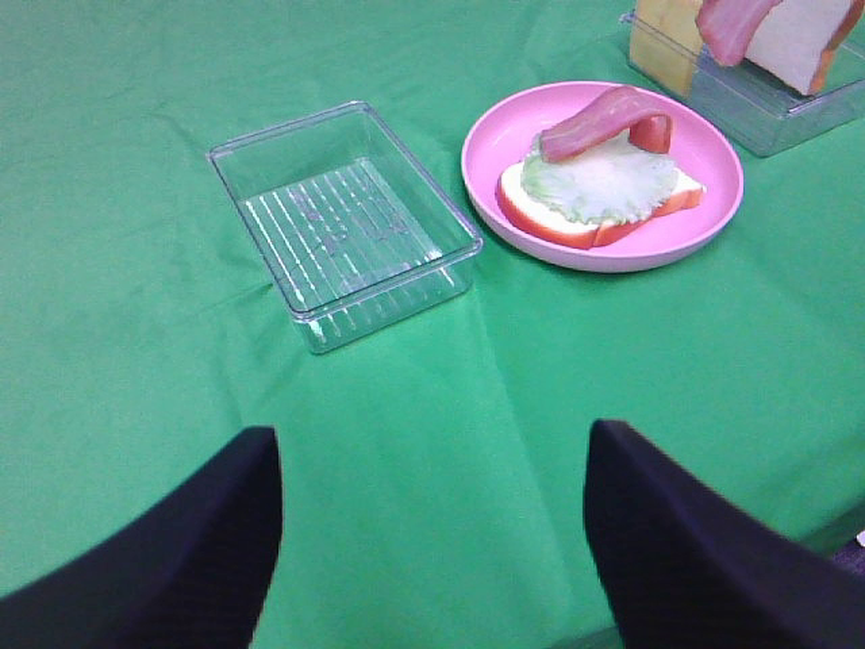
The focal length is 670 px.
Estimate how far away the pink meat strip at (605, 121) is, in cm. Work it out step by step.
Actual span ~ 8.9 cm
Endpoints: (550, 127), (670, 116)
Apparent span = sqrt((670 - 550)**2 + (127 - 116)**2) = 121 px
Depth = focal length * actual span / apparent span = 670 * 8.9 / 121 = 49.3 cm
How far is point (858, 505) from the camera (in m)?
0.381
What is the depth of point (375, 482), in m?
0.379
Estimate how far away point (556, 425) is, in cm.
40.0
